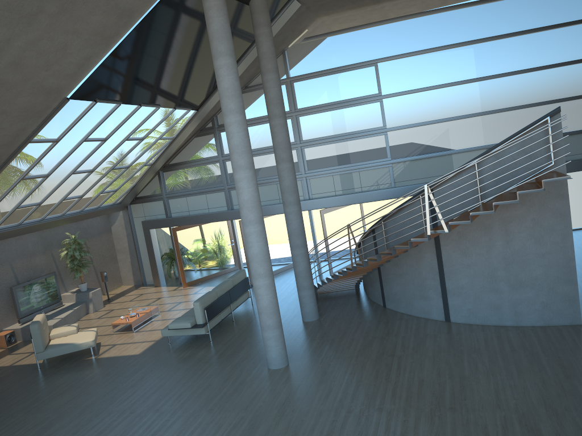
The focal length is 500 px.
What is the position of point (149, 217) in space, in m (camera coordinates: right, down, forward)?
(-4.79, -0.01, 17.01)

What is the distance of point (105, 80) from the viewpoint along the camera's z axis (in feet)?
30.5

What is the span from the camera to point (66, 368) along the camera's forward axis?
1049cm

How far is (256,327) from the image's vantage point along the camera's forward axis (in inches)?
436

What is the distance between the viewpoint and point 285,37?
13300mm

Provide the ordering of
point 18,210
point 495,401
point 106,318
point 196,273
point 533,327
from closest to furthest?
1. point 495,401
2. point 533,327
3. point 18,210
4. point 106,318
5. point 196,273

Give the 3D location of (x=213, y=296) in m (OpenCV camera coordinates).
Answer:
(-1.70, 1.72, 11.07)

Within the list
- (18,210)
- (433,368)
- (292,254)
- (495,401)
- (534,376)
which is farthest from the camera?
(18,210)

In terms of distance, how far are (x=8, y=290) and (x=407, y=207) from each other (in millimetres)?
10806

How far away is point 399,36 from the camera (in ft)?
44.0

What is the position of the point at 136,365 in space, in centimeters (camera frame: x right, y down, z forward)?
(-308, 293, 1001)

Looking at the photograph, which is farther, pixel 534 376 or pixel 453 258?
pixel 453 258

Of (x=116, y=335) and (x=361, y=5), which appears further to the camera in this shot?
(x=361, y=5)

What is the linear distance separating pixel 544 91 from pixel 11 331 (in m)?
15.1

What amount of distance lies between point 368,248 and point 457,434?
18.3 feet

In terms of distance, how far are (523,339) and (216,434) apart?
16.7ft

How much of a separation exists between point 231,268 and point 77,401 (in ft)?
29.6

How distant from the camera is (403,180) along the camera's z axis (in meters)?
13.9

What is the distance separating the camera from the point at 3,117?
27.3ft

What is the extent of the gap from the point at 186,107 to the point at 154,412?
7849mm

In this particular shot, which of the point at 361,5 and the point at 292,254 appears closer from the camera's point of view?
the point at 292,254

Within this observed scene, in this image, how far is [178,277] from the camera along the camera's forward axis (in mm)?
16801

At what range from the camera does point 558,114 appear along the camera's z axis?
804cm
